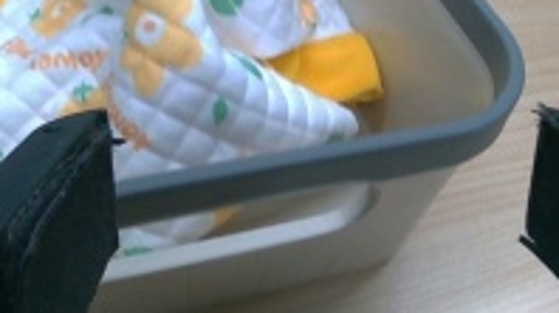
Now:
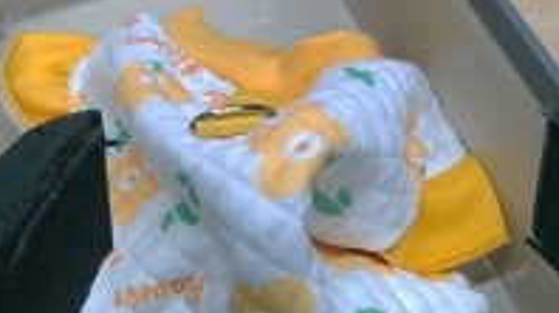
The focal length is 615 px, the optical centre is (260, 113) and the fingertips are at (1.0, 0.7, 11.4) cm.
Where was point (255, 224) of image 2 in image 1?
out of view
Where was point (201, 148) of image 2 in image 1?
out of view
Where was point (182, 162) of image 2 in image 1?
out of view
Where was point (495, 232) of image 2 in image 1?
[369, 85]
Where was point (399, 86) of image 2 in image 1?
out of view
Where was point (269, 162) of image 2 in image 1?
out of view
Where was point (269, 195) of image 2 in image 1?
out of view
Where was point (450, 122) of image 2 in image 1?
[343, 9]
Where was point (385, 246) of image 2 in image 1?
[269, 55]
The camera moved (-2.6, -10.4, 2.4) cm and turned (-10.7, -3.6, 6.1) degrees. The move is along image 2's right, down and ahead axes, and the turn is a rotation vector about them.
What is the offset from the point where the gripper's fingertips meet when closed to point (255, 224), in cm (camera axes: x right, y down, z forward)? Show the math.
Match in image 1: out of view, so can't triangulate
Estimated depth ≈ 14.5 cm
Right of the camera = (x - centre x) · depth / focal length = (255 - 260) · 14.5 / 615 = -0.1 cm
Down from the camera = (y - centre y) · depth / focal length = (224 - 113) · 14.5 / 615 = 2.6 cm
From the fingertips = (right, down, depth) - fingertips = (-0.1, 2.6, 14.5) - (1.0, 0.7, 11.4) = (-1.1, 1.9, 3.1) cm
Is that point where the fingertips would close? no
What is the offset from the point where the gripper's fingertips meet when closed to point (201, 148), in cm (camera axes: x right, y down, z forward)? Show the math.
Match in image 1: out of view, so can't triangulate
Estimated depth ≈ 16.5 cm
Right of the camera = (x - centre x) · depth / focal length = (201 - 260) · 16.5 / 615 = -1.6 cm
Down from the camera = (y - centre y) · depth / focal length = (148 - 113) · 16.5 / 615 = 0.9 cm
From the fingertips = (right, down, depth) - fingertips = (-1.6, 0.9, 16.5) - (1.0, 0.7, 11.4) = (-2.6, 0.2, 5.1) cm
Is that point where the fingertips would close? no
